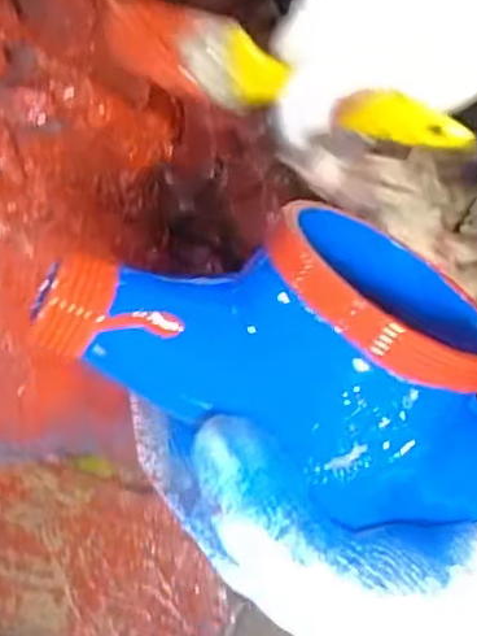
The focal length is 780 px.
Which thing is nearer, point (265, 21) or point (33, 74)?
point (33, 74)

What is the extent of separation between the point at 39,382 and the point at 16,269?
0.064 meters

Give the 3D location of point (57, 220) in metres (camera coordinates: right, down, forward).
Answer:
(-0.105, -0.057, 0.461)

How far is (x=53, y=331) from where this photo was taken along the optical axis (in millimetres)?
212

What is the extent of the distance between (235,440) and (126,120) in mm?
354

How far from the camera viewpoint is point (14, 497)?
2.256 feet

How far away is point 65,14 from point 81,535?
0.427m

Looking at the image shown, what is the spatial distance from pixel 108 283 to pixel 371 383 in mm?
77

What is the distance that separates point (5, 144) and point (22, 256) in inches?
2.43

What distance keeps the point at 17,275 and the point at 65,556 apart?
33.4cm

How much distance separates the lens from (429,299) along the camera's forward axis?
0.249 meters

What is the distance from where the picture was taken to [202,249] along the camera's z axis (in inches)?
26.73

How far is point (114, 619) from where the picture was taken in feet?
2.223

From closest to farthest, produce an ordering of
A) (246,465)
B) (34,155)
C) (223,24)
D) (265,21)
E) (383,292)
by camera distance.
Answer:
1. (246,465)
2. (383,292)
3. (223,24)
4. (34,155)
5. (265,21)

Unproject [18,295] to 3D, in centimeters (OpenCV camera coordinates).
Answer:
(-12.2, -1.3, 44.3)

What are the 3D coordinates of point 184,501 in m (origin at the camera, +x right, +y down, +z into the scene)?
(-0.017, 0.059, 0.254)

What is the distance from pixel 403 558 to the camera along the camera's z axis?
0.219 meters

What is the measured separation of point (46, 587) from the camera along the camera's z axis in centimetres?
68.5

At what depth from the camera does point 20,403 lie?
443 mm

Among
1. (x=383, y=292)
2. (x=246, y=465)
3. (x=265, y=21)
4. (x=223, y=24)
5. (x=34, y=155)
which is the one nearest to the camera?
(x=246, y=465)

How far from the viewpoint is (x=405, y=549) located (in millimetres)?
223

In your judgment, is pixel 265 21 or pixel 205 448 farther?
pixel 265 21
